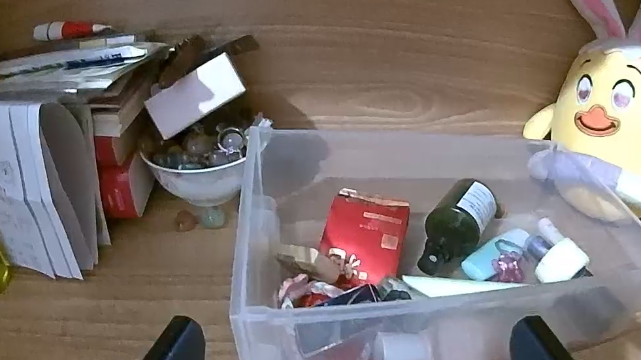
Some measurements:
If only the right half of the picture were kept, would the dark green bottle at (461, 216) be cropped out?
no
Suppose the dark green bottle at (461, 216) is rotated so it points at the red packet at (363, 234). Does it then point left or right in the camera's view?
left
